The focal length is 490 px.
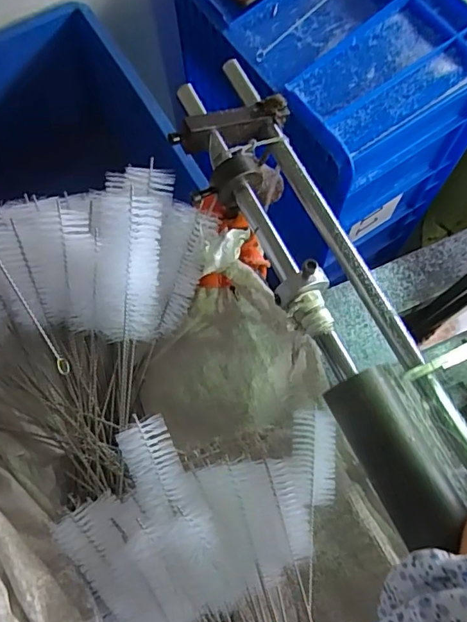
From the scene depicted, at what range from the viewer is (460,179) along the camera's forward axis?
1.121 m

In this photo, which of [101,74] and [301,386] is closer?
[301,386]

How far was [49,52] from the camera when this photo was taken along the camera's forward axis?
31.44 inches

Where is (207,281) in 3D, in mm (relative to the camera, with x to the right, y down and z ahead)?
(-24, -23, 428)

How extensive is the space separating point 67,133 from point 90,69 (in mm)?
128

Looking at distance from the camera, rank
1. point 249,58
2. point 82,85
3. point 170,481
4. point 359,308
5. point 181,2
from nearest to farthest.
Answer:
1. point 170,481
2. point 359,308
3. point 249,58
4. point 181,2
5. point 82,85

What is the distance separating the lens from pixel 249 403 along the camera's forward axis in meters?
0.426

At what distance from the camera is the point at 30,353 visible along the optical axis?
440 millimetres

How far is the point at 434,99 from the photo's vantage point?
2.146 ft

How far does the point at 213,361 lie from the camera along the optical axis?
43.6 centimetres

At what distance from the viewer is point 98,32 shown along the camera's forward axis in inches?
30.56

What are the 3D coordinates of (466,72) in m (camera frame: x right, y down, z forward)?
(0.281, -0.286, 0.653)

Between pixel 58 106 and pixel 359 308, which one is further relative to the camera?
pixel 58 106

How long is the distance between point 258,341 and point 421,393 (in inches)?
5.66

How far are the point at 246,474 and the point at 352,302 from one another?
0.203m

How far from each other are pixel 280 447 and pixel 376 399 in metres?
0.139

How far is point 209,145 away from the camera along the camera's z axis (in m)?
0.410

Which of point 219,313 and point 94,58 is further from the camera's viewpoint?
point 94,58

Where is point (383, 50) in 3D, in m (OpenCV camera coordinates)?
(0.189, -0.329, 0.680)

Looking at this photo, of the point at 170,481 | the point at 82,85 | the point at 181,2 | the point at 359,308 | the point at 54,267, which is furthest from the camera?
the point at 82,85

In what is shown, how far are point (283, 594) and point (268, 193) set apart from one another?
368 mm

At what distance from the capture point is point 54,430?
1.369 ft

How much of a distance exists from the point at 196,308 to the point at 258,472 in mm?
156
